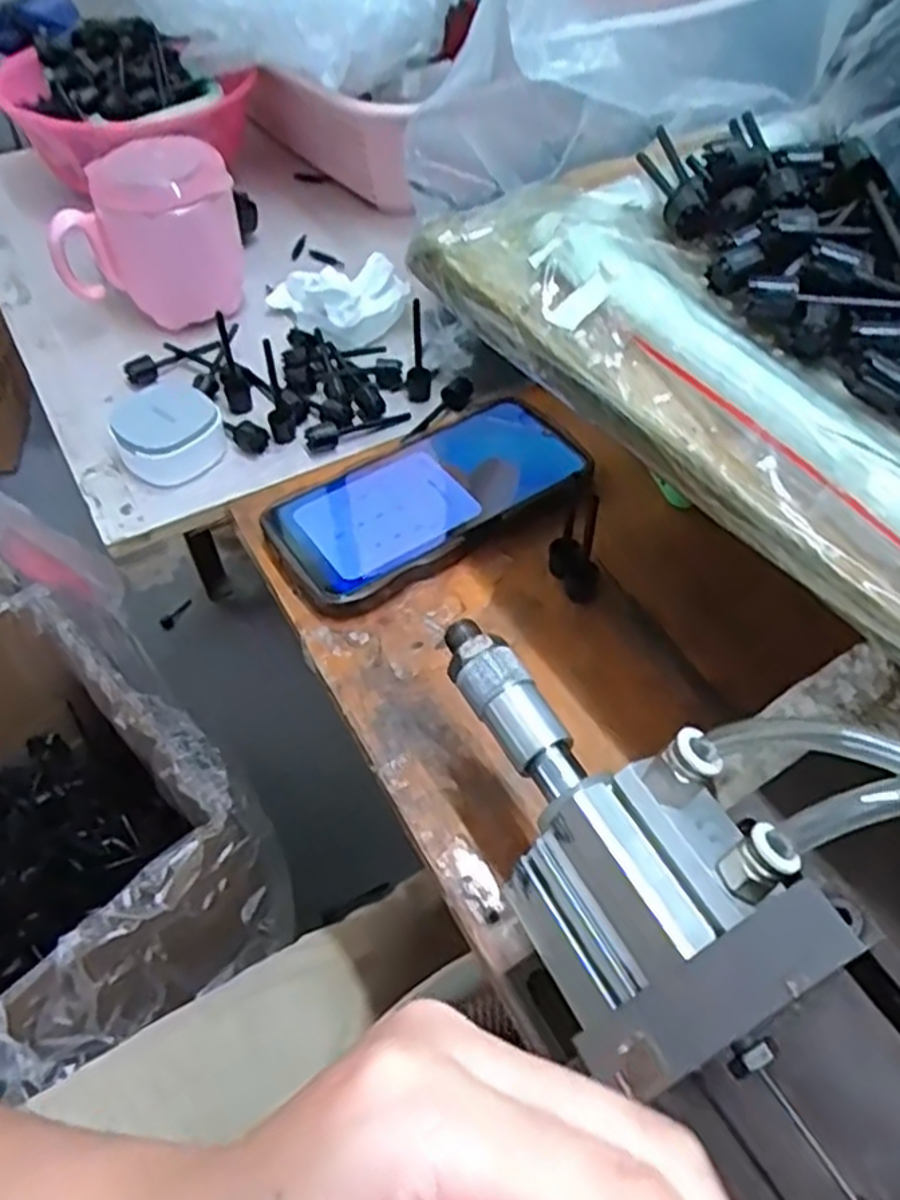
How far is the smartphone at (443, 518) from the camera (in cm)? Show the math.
Edges: (289, 578), (557, 428)
Physical size across the view: about 16.0 cm
Size in the image = sqrt((557 - 289)^2 + (578 - 428)^2) = 307 px
Focal length: about 830 px
Depth = focal length * physical size / size in the image = 830 * 16.0 / 307 = 43.3 cm
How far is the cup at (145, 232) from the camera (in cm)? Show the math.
Edges: (48, 235), (241, 235)
Physical size across the view: about 11.8 cm
Size in the image = 241 - 48 = 193 px
Depth = focal length * physical size / size in the image = 830 * 11.8 / 193 = 50.7 cm
